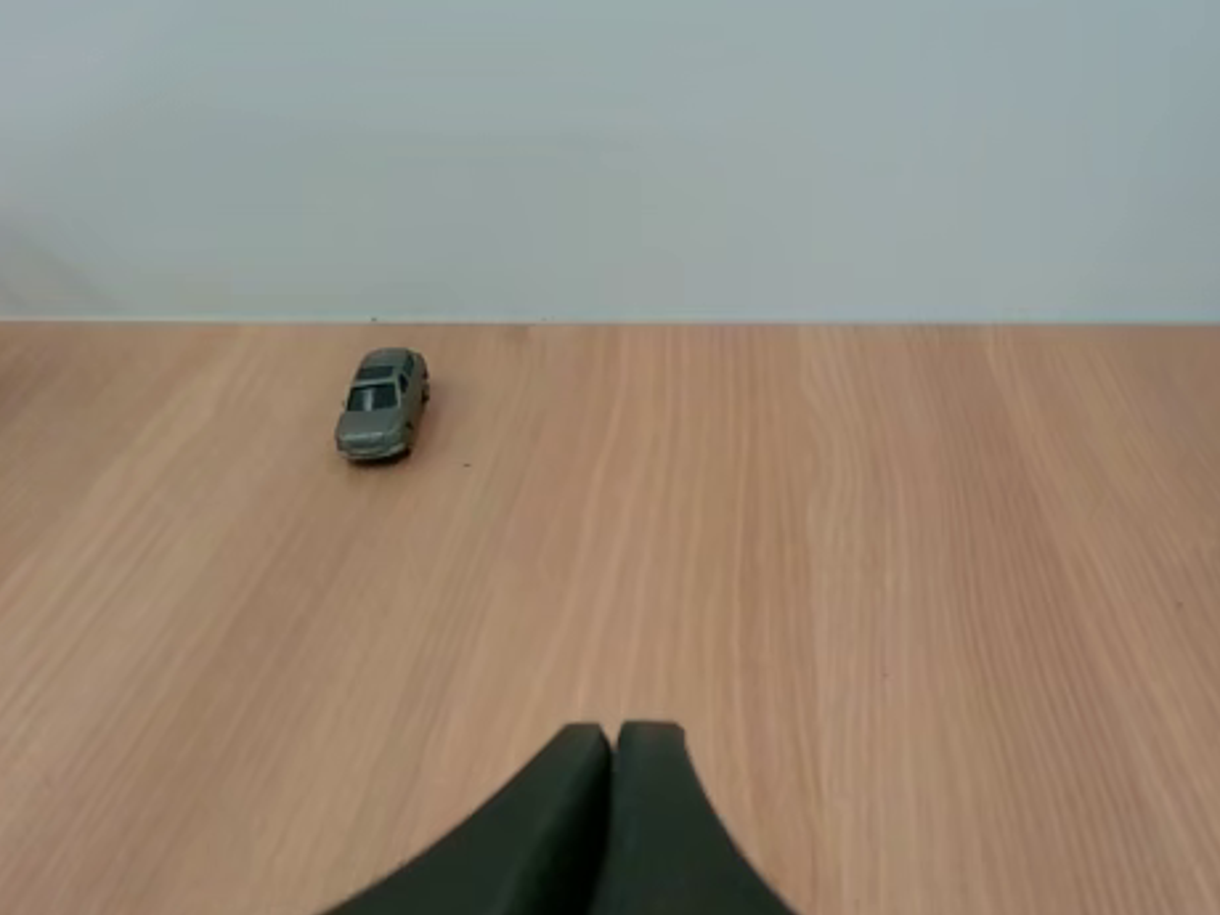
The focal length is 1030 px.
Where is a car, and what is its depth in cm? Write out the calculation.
Pixel: (388, 396)
Endpoints: (347, 393), (418, 417)
Apparent size = sqrt((418 - 347)^2 + (417 - 393)^2) = 75 px
True size ≈ 2.8 cm
Depth = focal length * true size / apparent size = 1030 * 2.8 / 75 = 38.5 cm
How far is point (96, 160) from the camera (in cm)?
44.9
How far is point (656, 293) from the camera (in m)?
0.482
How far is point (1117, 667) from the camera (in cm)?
30.3
